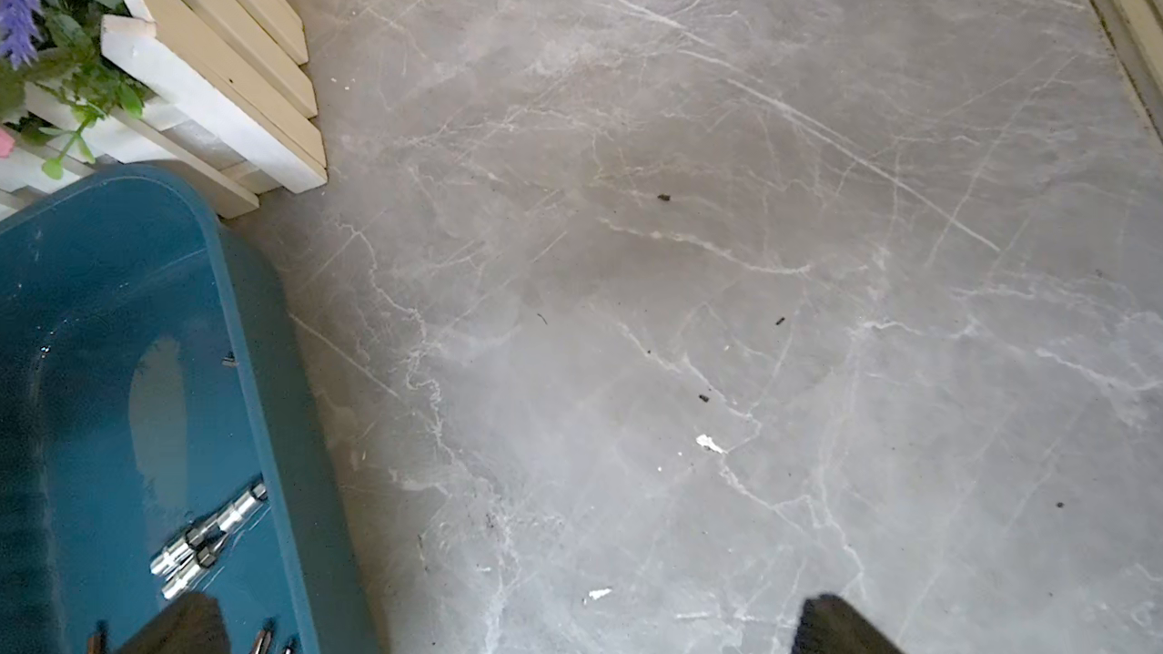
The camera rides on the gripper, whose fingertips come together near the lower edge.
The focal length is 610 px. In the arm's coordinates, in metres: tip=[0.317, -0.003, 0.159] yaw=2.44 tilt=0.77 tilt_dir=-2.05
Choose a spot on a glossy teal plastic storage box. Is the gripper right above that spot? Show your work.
Glossy teal plastic storage box: at (88, 389)
Spot straight below the gripper: (585, 528)
Gap right in the picture ≈ -0.239 m
Gap up in the picture ≈ 0.053 m
Picture right, in the arm's axes = (cos(yaw), sin(yaw)) = (cos(2.44), sin(2.44)) = (-0.764, 0.645)
Picture up, in the arm's axes = (-sin(yaw), cos(yaw)) = (-0.645, -0.764)
Move = gap right * picture right + gap up * picture up = -0.239 * (-0.764, 0.645) + 0.053 * (-0.645, -0.764) = (0.148, -0.195) m
New position = tip + move = (0.317, -0.003) + (0.148, -0.195) = (0.465, -0.198) m
Distance to move = sqrt(0.148^2 + (-0.195)^2) = 0.245 m
Lined up (within 0.02 m)? 0.245 >= 0.02, so no
